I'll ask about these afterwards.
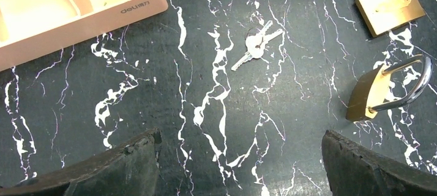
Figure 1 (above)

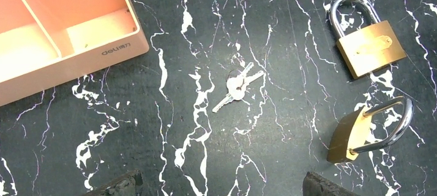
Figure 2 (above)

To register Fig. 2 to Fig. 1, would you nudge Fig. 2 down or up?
Up

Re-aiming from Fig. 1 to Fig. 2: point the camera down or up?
Up

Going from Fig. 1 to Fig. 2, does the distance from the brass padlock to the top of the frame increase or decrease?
Increase

